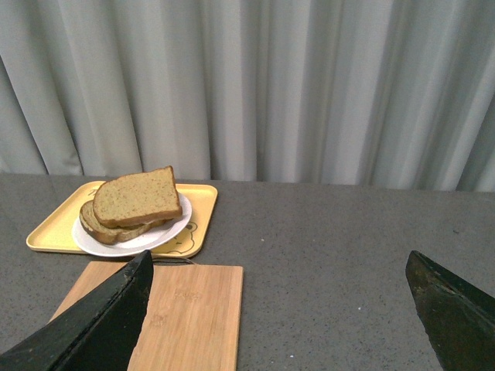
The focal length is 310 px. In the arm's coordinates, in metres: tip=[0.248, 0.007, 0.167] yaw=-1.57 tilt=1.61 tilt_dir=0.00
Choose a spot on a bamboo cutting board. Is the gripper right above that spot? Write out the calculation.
Bamboo cutting board: pixel (189, 332)
Where the gripper would land: below the image
Gap right in the image ≈ -0.085 m
Gap up in the image ≈ 0.168 m
Image right, in the arm's axes = (cos(yaw), sin(yaw)) = (cos(-1.57), sin(-1.57)) = (0.001, -1.000)
Image up, in the arm's axes = (-sin(yaw), cos(yaw)) = (1.000, 0.001)
Move = gap right · image right + gap up · image up = -0.085 · (0.001, -1.000) + 0.168 · (1.000, 0.001) = (0.168, 0.085) m
Goal = tip + move = (0.248, 0.007) + (0.168, 0.085) = (0.416, 0.092) m
Distance to move = √(0.168² + 0.085²) = 0.188 m
Lined up (within 0.02 m)? 0.188 ≥ 0.02, so no
